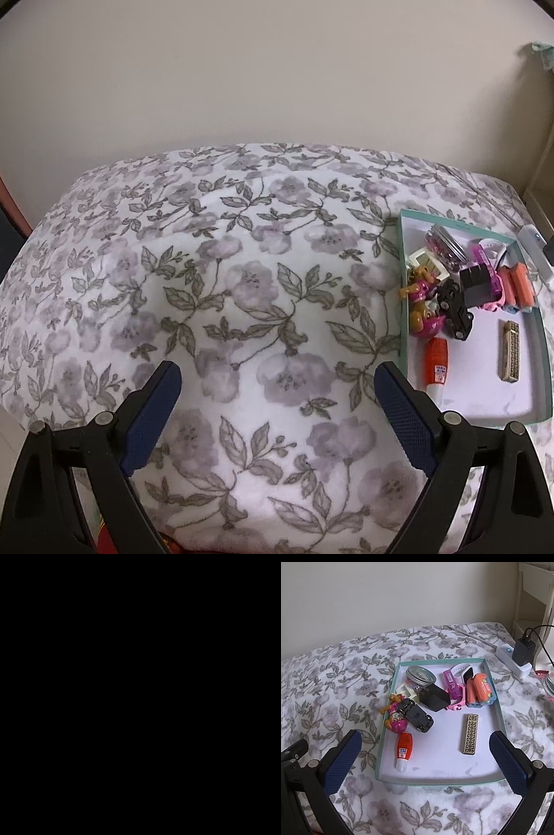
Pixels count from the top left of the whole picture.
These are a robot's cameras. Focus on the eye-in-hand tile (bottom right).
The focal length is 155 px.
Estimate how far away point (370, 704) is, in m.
0.37
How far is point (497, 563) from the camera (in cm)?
39.7
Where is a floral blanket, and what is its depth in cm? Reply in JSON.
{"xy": [321, 684], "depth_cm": 44.5}
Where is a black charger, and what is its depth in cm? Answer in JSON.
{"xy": [523, 653], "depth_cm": 31.8}
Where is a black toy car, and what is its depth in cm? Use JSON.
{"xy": [418, 715], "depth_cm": 28.8}
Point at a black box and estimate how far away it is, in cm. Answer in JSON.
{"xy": [434, 700], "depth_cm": 29.8}
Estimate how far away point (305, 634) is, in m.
0.59
